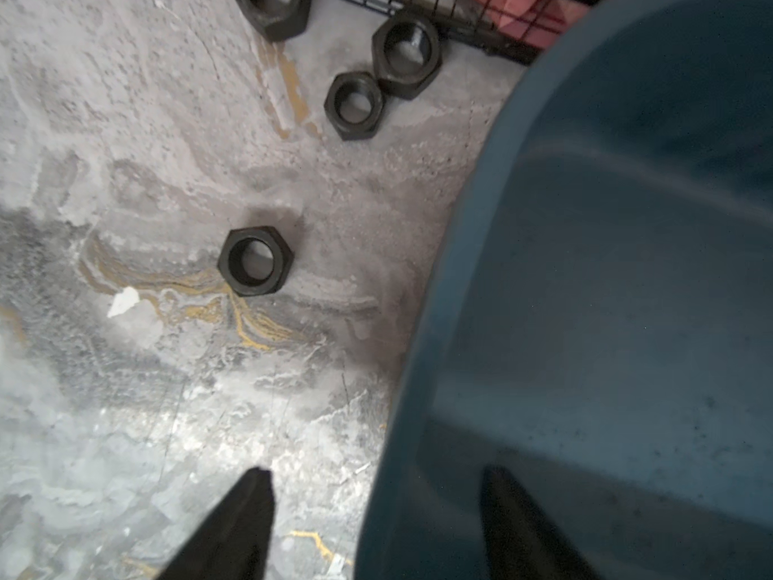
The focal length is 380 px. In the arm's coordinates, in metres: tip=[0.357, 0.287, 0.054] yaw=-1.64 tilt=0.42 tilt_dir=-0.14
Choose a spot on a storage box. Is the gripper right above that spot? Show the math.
Storage box: at (682, 231)
Where the gripper would land: (383, 487)
Gap right in the picture ≈ 0.108 m
Gap up in the picture ≈ 0.063 m
Picture right, in the arm's axes = (cos(yaw), sin(yaw)) = (cos(-1.64), sin(-1.64)) = (-0.069, -0.998)
Picture up, in the arm's axes = (-sin(yaw), cos(yaw)) = (0.998, -0.069)
Move = gap right × picture right + gap up × picture up = 0.108 × (-0.069, -0.998) + 0.063 × (0.998, -0.069) = (0.055, -0.112) m
New position = tip + move = (0.357, 0.287) + (0.055, -0.112) = (0.412, 0.175) m
Length of the move = √(0.055² + (-0.112)²) = 0.125 m
Lined up (within 0.02 m)? 0.125 ≥ 0.02, so no
